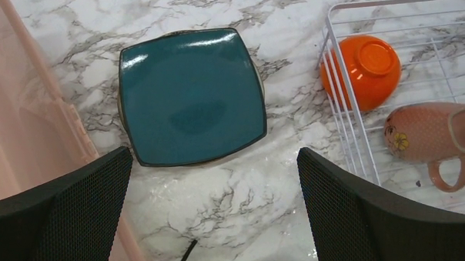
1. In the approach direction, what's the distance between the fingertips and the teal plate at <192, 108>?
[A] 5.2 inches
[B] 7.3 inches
[B] 7.3 inches
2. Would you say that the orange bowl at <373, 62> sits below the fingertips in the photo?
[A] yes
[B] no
[B] no
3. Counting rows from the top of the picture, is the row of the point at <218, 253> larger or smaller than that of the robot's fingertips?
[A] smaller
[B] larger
[B] larger
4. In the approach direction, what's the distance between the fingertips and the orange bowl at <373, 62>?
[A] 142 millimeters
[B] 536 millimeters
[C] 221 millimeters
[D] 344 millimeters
[C] 221 millimeters
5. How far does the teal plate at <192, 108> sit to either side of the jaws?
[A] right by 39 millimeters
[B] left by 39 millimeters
[B] left by 39 millimeters
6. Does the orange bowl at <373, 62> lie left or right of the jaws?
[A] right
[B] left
[A] right
